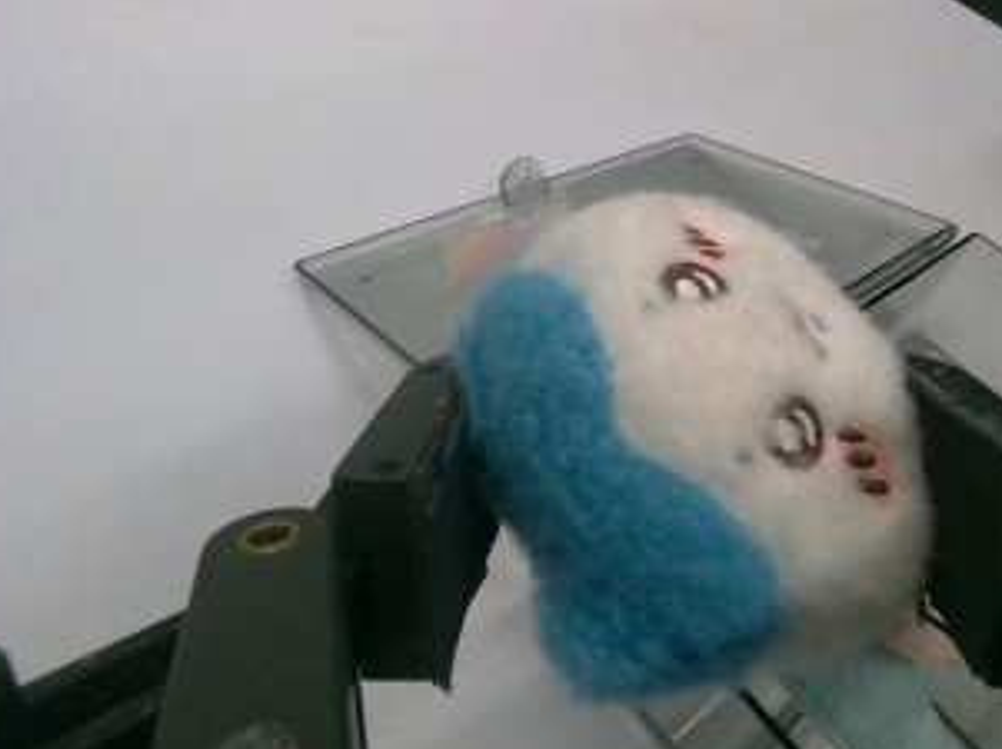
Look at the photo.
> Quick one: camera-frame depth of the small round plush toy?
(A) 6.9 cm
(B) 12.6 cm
(A)
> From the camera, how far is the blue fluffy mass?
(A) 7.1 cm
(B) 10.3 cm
(A)
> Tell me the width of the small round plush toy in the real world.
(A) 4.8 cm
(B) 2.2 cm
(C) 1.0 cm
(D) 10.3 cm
(A)
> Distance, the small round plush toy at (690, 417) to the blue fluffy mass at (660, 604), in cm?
1.9 cm
